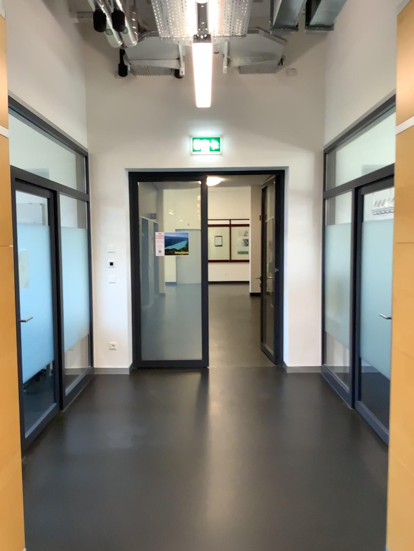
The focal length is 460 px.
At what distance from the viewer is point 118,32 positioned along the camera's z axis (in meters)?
3.88

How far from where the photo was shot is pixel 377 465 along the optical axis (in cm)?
317

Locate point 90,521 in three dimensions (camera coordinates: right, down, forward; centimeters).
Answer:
(-66, 144, 261)

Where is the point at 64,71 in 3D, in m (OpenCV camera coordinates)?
(-1.40, -1.96, 4.51)

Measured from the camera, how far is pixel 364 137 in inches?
155

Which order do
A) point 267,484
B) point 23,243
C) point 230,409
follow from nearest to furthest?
point 267,484 → point 23,243 → point 230,409

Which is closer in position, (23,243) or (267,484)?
(267,484)

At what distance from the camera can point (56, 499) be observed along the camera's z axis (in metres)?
2.84

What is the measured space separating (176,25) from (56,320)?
2748mm

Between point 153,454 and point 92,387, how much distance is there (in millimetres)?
1758

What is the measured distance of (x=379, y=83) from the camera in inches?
140

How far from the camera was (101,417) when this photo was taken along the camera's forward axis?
4113 millimetres

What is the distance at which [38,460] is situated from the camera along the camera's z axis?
333 cm

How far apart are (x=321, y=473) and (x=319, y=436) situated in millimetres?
575

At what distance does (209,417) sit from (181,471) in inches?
37.0

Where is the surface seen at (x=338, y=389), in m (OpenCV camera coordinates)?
(1.34, 1.22, 4.63)

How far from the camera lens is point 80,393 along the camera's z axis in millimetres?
4730

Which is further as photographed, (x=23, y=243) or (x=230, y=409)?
(x=230, y=409)

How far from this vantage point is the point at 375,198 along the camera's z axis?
384 cm

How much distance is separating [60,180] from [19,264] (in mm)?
1015

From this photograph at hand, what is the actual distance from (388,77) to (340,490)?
2.91 metres

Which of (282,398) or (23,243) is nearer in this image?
(23,243)

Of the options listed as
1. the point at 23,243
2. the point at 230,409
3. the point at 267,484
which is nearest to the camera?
the point at 267,484
